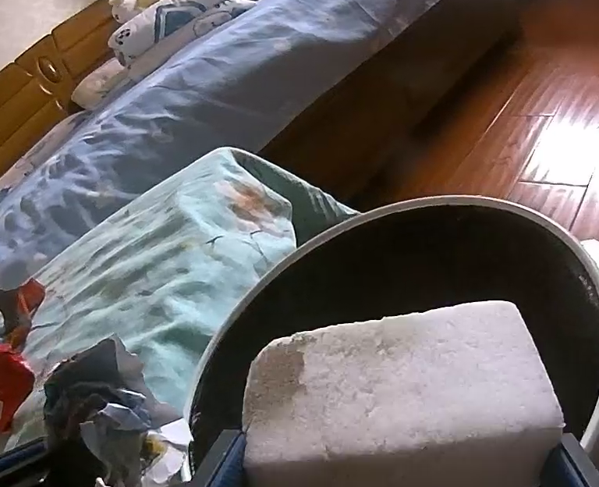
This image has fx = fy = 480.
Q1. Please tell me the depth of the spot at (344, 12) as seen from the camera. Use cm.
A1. 101.7cm.

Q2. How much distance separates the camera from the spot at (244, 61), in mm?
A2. 882mm.

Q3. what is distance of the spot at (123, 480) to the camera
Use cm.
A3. 14.8cm.

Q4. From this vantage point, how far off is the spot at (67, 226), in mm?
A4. 700mm.

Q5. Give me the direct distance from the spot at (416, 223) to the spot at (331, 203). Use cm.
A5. 27.6cm.

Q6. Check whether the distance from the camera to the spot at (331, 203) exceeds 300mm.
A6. Yes.

